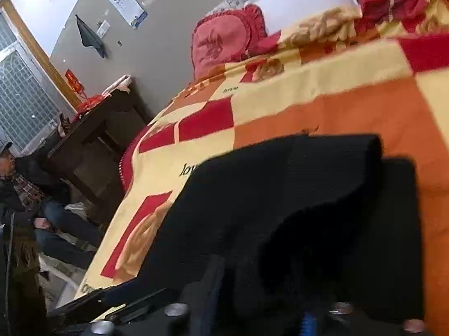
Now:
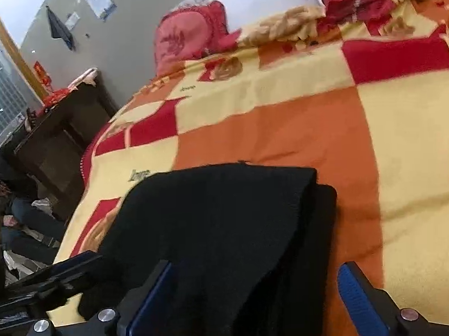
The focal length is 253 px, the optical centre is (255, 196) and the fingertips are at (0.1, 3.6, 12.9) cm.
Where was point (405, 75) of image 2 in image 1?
out of view
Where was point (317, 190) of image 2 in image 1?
[390, 162]
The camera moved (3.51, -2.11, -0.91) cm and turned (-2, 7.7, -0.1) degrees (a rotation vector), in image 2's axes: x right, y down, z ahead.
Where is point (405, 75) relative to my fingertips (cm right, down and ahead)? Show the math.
In image 1: out of view, so can't triangulate
Depth ≈ 21.2 cm
Right of the camera ≈ 16.0 cm
Down from the camera ≈ -13.0 cm
Offset = (right, down, depth) − fingertips = (16.0, -13.0, 21.2) − (0.1, 3.6, 12.9) = (15.9, -16.6, 8.3) cm
Is that point where the fingertips would close? no
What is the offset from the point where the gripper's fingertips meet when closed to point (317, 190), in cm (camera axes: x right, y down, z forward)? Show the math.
In image 1: (390, 162)
Lens distortion: too large to triangulate
Depth ≈ 15.3 cm
Right of the camera = (x − centre x) × depth ÷ focal length = (317 − 255) × 15.3 ÷ 253 = 3.7 cm
Down from the camera = (y − centre y) × depth ÷ focal length = (190 − 196) × 15.3 ÷ 253 = -0.4 cm
Offset = (right, down, depth) − fingertips = (3.7, -0.4, 15.3) − (0.1, 3.6, 12.9) = (3.6, -4.0, 2.4) cm
Is that point where the fingertips would close? no
